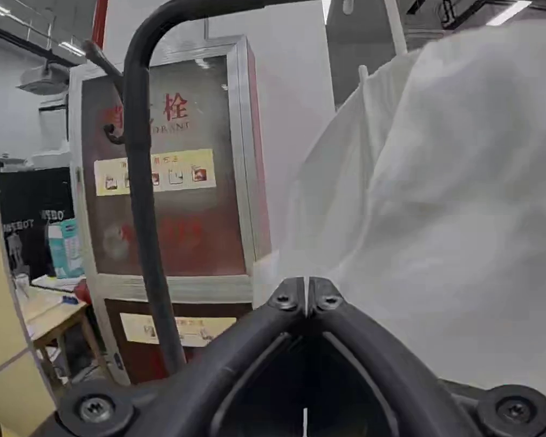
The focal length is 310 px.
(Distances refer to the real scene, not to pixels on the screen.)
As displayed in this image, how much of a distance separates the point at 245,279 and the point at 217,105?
1.843ft

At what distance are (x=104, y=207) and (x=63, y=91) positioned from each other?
21.011 ft

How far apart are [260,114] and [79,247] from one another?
1399mm

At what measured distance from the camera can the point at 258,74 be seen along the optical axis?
108.7cm

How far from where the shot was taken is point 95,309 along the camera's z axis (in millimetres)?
1076

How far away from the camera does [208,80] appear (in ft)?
2.939

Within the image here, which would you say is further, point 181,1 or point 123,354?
point 123,354

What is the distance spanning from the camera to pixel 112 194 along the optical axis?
3.243 ft

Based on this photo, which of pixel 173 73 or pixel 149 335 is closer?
pixel 173 73

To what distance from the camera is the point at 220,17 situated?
3.438 ft

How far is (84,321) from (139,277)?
63.3cm

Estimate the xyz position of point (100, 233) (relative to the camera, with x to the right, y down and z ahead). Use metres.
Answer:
(-0.621, 0.080, 1.019)

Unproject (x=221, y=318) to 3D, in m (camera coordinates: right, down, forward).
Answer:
(-0.178, 0.349, 1.031)

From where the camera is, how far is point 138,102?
0.783 ft

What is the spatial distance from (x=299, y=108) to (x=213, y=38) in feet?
1.354

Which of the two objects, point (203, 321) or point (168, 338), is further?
point (203, 321)

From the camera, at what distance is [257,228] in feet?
3.172

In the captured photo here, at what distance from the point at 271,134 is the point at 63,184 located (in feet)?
7.518

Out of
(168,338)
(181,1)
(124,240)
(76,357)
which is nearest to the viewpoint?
(181,1)

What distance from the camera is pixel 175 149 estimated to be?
94.2 cm

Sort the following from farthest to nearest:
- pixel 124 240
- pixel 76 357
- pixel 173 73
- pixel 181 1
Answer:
pixel 76 357 → pixel 124 240 → pixel 173 73 → pixel 181 1

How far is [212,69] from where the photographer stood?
0.888m

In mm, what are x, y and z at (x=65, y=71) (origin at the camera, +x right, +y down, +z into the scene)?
(-4444, -2735, 4983)
